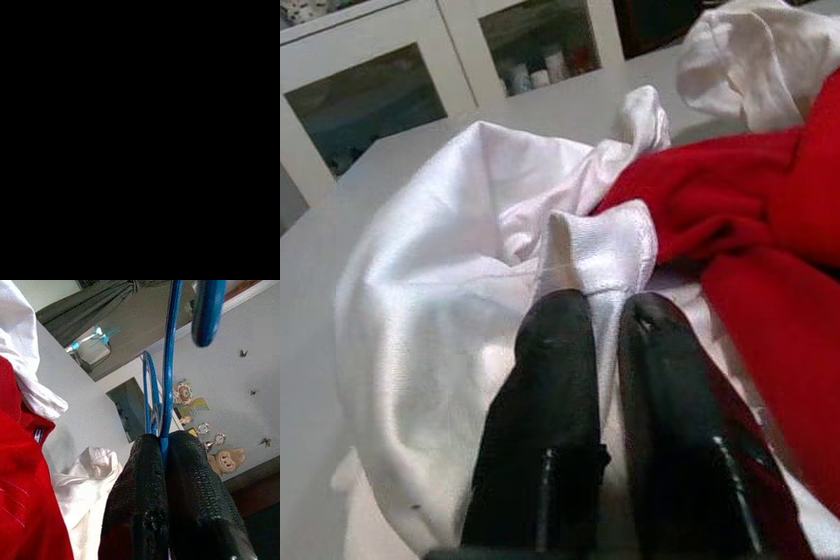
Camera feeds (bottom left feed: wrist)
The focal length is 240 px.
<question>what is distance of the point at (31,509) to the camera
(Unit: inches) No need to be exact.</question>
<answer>7 in.</answer>
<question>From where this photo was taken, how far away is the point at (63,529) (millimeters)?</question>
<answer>Around 185 mm.</answer>
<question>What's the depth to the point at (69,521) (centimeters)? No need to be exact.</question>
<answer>22 cm or so.</answer>
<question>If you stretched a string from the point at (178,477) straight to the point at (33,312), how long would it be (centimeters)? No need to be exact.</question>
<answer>Around 28 cm, point to point.</answer>
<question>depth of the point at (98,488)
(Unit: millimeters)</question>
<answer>Approximately 259 mm.</answer>
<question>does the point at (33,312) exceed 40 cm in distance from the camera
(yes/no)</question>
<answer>no</answer>
